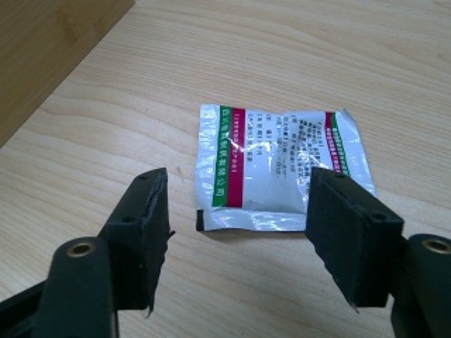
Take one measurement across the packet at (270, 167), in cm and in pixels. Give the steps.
Physical size ≈ 8.1 cm
Endpoints: (196, 167), (367, 167)
Apparent size = 367 - 196 = 171 px
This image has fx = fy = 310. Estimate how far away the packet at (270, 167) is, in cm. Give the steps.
Distance = focal length × physical size / apparent size = 310 × 8.1 / 171 = 14.7 cm
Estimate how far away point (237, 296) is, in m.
0.125
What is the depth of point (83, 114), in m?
0.187
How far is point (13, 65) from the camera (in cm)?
17.0
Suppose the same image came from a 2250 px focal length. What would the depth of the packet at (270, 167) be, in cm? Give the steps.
Distance = focal length × physical size / apparent size = 2250 × 8.1 / 171 = 106.6 cm
